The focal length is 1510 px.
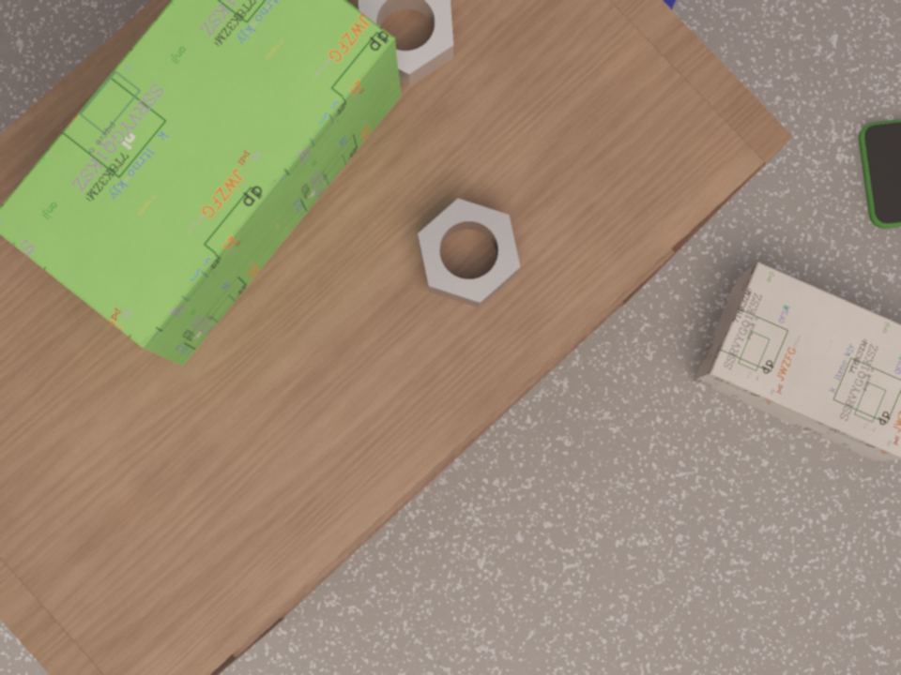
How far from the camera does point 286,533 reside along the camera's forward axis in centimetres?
52.7

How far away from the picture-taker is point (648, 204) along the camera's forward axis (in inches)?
21.22

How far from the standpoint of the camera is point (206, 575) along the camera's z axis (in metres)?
0.526

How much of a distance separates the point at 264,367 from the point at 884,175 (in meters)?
0.573

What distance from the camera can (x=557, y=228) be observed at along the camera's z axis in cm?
53.8

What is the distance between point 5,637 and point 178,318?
0.550 meters

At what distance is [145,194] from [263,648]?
0.543m

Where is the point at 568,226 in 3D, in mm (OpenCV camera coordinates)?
(42, -40, 538)

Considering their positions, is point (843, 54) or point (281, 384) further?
point (843, 54)

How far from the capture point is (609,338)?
0.972 meters

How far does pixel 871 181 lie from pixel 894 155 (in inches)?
0.92

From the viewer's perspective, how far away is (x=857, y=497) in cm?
96.3

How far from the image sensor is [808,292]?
0.911m

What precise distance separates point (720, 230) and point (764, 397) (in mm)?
129

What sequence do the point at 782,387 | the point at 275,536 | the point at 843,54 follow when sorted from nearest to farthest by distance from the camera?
the point at 275,536
the point at 782,387
the point at 843,54

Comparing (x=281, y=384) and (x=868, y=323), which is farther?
(x=868, y=323)

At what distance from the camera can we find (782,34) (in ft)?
3.255

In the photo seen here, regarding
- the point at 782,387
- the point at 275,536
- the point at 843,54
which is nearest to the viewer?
the point at 275,536

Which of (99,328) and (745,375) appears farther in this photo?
(745,375)

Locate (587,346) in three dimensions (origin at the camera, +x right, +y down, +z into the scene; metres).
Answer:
(0.088, 0.006, 0.972)

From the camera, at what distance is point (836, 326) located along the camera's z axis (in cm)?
90.9

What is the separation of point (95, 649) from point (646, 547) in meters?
0.502

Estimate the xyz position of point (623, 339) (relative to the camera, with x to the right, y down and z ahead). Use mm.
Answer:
(111, 2, 972)
